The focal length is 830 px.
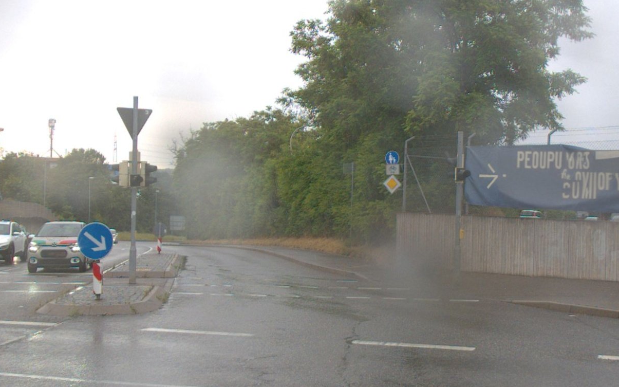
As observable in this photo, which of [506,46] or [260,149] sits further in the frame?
[260,149]

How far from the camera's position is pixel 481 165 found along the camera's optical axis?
2187 centimetres

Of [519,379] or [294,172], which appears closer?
[519,379]

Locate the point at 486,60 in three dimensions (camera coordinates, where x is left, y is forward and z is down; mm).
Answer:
(-5253, 24591, -3746)

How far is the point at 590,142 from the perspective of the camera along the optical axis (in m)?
19.3

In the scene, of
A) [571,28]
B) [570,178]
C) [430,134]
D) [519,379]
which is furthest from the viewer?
[430,134]

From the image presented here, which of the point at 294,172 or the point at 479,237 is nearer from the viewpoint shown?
the point at 479,237

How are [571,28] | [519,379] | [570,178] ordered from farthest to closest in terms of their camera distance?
[571,28]
[570,178]
[519,379]

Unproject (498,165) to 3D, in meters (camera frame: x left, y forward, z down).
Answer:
(-4.89, 21.39, -0.70)

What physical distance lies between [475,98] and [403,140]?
4828mm

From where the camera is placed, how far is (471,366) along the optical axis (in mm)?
8702

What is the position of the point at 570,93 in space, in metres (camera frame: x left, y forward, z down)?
(-8.07, 25.48, -2.93)

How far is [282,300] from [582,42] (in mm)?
16242

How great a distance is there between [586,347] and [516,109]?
1671 cm

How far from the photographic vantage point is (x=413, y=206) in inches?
1015

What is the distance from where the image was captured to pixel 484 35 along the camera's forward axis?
2482 cm

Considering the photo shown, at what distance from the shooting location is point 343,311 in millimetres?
13614

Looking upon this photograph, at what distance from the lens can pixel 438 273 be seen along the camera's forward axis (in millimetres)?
21516

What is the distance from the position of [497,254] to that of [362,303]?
24.5ft

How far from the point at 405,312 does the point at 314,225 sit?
32773mm

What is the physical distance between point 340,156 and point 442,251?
17454 mm

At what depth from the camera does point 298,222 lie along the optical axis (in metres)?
48.6

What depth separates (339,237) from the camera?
39130 millimetres
